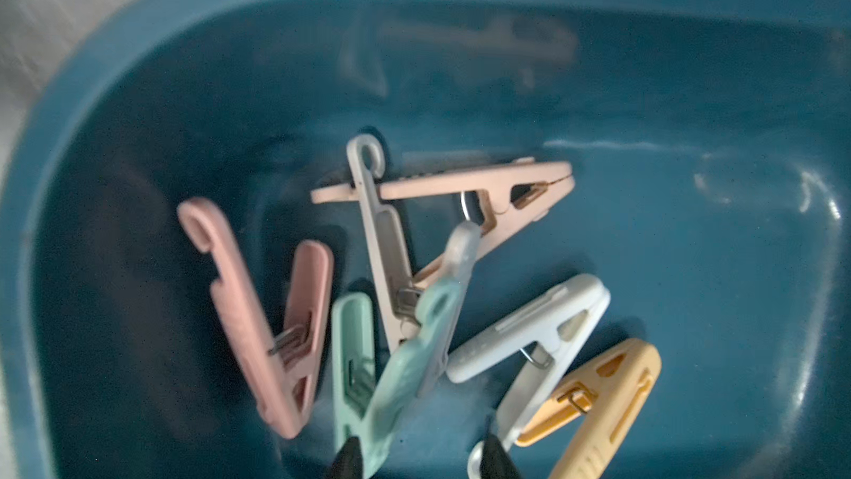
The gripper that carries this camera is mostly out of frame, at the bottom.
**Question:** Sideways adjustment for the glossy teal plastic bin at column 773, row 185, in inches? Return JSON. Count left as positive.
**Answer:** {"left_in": -5.1}

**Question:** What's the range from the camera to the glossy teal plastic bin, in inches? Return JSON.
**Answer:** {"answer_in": 5.2}

